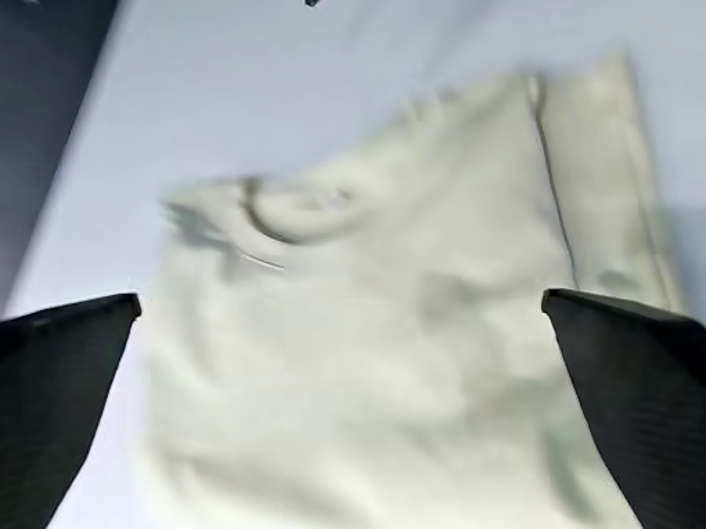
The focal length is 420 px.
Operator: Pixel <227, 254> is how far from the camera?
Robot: Around 35.7 cm
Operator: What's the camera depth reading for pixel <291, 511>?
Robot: Around 22.0 cm
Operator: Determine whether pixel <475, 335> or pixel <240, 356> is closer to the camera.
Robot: Pixel <475, 335>
